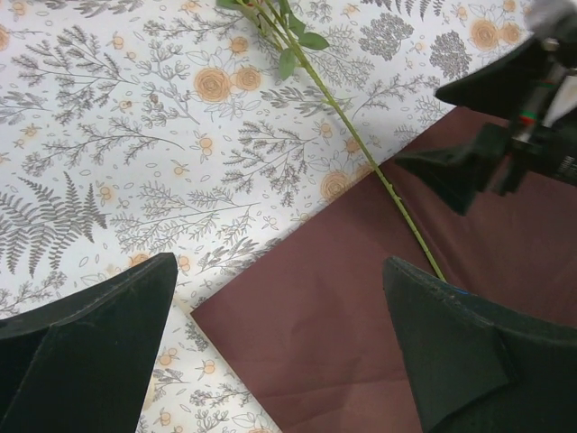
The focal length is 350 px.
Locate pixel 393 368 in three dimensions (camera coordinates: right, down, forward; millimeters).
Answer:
(133, 176, 417)

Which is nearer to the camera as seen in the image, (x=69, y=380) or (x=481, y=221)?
(x=69, y=380)

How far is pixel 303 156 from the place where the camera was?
407mm

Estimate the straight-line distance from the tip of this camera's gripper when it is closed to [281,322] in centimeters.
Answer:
26.0

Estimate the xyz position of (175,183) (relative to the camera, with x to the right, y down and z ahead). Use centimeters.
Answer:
(-11.5, -3.9, 38.1)

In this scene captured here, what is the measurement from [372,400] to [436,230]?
216 mm

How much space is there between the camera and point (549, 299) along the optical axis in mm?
460

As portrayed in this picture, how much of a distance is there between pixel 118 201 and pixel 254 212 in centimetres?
14.4

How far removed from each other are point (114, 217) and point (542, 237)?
1.732 ft

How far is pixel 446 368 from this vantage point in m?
0.092

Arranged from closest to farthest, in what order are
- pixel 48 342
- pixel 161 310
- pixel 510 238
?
1. pixel 48 342
2. pixel 161 310
3. pixel 510 238

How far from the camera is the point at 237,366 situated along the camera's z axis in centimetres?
38.1

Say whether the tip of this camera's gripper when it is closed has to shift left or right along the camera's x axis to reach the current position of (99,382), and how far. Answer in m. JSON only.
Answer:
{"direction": "left", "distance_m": 0.045}

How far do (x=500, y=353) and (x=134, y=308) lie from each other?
0.320ft

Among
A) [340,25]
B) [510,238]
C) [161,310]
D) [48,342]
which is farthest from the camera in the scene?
[510,238]

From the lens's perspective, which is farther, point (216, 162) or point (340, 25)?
point (340, 25)

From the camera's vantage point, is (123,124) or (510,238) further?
(510,238)

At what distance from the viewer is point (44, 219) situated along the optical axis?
358 mm

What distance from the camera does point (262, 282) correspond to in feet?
1.276

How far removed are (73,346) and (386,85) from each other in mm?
436

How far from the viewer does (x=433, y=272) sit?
1.416 feet

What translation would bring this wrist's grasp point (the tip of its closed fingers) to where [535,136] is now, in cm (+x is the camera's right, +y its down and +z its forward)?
(15.4, -6.8, 6.0)

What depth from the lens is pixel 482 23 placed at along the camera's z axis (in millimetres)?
455

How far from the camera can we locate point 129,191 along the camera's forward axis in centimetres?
37.3

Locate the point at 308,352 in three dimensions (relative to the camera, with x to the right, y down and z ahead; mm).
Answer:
(31, 148, 396)

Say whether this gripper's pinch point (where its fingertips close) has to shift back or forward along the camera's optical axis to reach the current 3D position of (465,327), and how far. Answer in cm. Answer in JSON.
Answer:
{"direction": "back", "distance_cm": 6.6}
